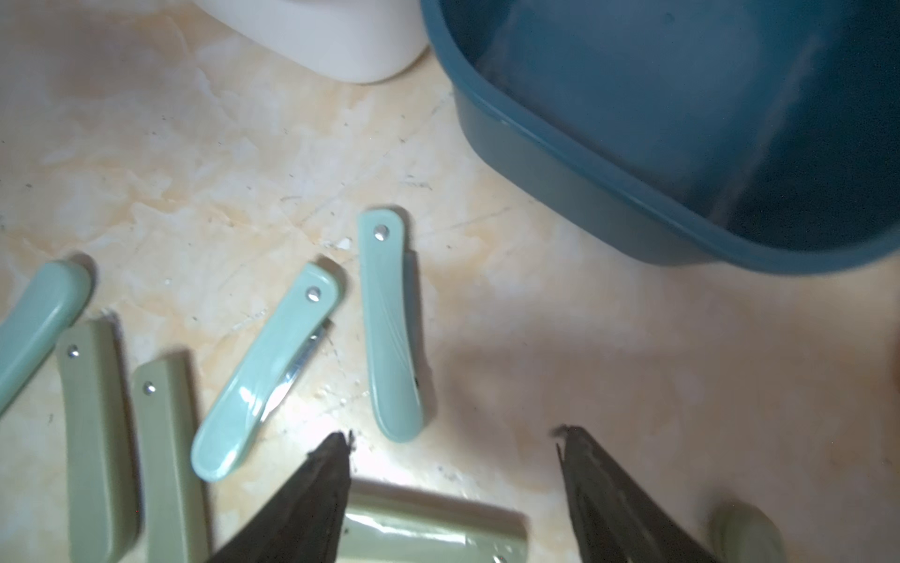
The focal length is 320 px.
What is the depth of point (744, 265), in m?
0.09
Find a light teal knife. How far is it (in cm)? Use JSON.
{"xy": [254, 391], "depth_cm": 14.0}
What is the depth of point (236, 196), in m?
0.16
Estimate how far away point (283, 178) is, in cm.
15.9
